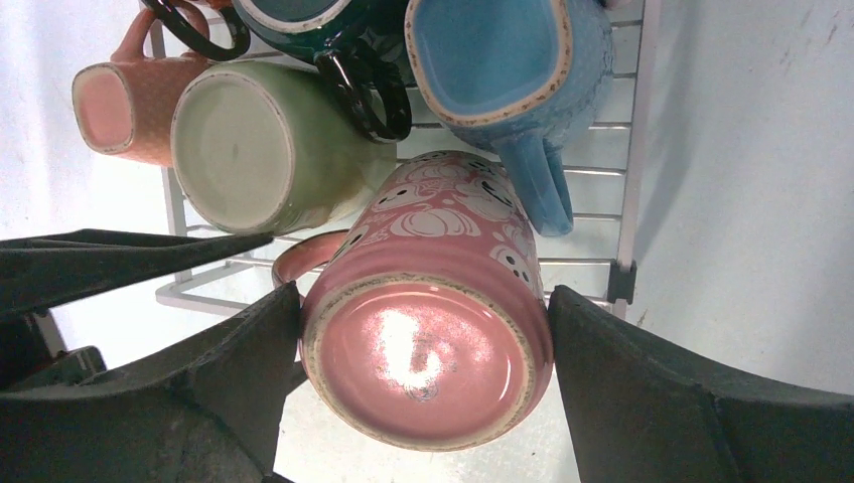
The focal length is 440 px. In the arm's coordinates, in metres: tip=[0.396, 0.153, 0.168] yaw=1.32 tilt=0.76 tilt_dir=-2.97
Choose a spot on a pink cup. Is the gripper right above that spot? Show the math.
Pink cup: at (425, 347)
Going straight down, the gripper lands at: (426, 290)
Gap right in the image: about 0.010 m
Gap up in the image: about -0.008 m
Image right, in the arm's axes = (cos(yaw), sin(yaw)) = (cos(1.32), sin(1.32)) = (0.248, 0.969)
Image up, in the arm's axes = (-sin(yaw), cos(yaw)) = (-0.969, 0.248)
Move = gap right * image right + gap up * image up = 0.010 * (0.248, 0.969) + (-0.008) * (-0.969, 0.248) = (0.010, 0.008) m
New position = tip + move = (0.396, 0.153) + (0.010, 0.008) = (0.406, 0.161) m
Length of the move = sqrt(0.010^2 + 0.008^2) = 0.013 m
Lined up (within 0.02 m)? 0.013 < 0.02, so yes
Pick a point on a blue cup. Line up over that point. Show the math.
Blue cup: at (511, 57)
Going straight down, the gripper lands at: (426, 290)
Gap right in the image: about 0.024 m
Gap up in the image: about 0.075 m
Image right, in the arm's axes = (cos(yaw), sin(yaw)) = (cos(1.32), sin(1.32)) = (0.248, 0.969)
Image up, in the arm's axes = (-sin(yaw), cos(yaw)) = (-0.969, 0.248)
Move = gap right * image right + gap up * image up = 0.024 * (0.248, 0.969) + 0.075 * (-0.969, 0.248) = (-0.067, 0.042) m
New position = tip + move = (0.396, 0.153) + (-0.067, 0.042) = (0.329, 0.195) m
Length of the move = sqrt((-0.067)^2 + 0.042^2) = 0.079 m
Lined up to begin with (within 0.02 m)? 0.079 >= 0.02, so no
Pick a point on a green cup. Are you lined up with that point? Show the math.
Green cup: at (280, 170)
Going straight down, the gripper lands at: (426, 290)
Gap right in the image: about -0.078 m
Gap up in the image: about 0.038 m
Image right, in the arm's axes = (cos(yaw), sin(yaw)) = (cos(1.32), sin(1.32)) = (0.248, 0.969)
Image up, in the arm's axes = (-sin(yaw), cos(yaw)) = (-0.969, 0.248)
Move = gap right * image right + gap up * image up = -0.078 * (0.248, 0.969) + 0.038 * (-0.969, 0.248) = (-0.056, -0.066) m
New position = tip + move = (0.396, 0.153) + (-0.056, -0.066) = (0.340, 0.087) m
Length of the move = sqrt((-0.056)^2 + (-0.066)^2) = 0.087 m
Lined up (within 0.02 m)? 0.087 >= 0.02, so no
